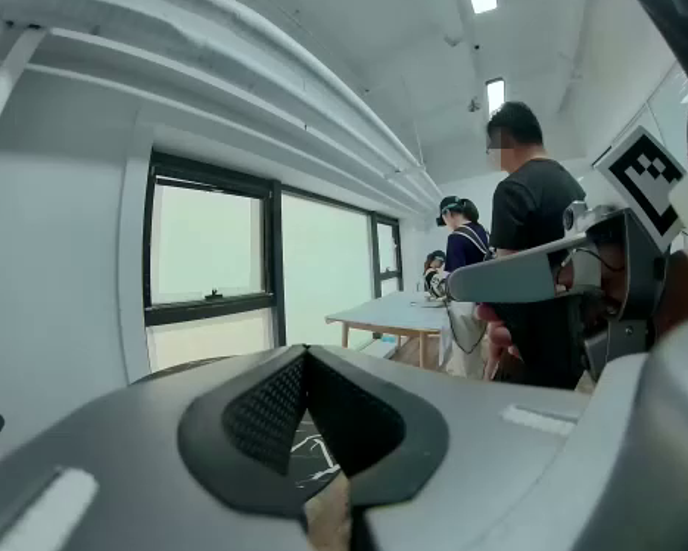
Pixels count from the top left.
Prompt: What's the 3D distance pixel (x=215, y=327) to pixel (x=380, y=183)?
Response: 215.3 centimetres

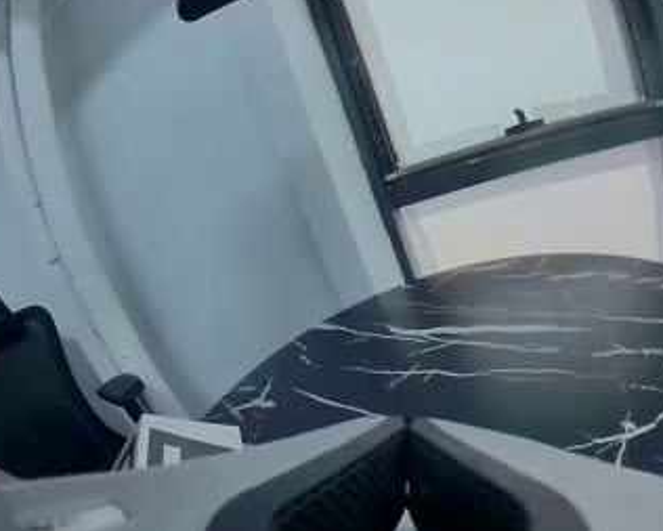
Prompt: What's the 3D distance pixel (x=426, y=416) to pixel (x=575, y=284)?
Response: 30.5 centimetres

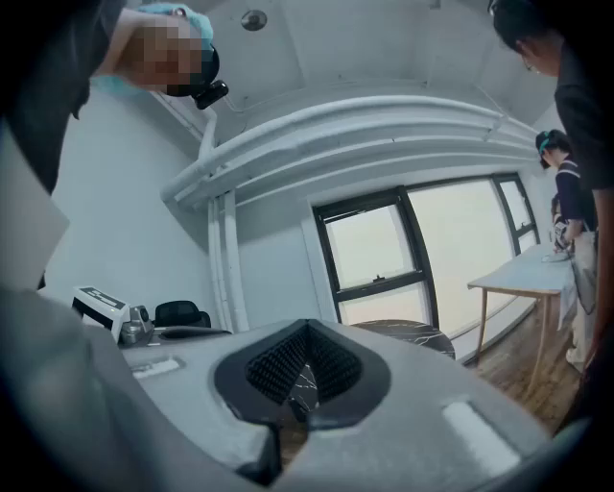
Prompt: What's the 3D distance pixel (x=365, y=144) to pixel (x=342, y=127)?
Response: 29.0 centimetres

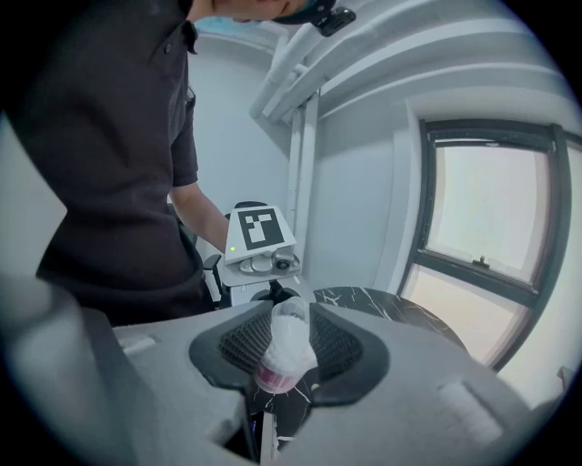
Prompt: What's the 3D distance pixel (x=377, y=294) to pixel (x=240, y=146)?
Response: 152.4 centimetres

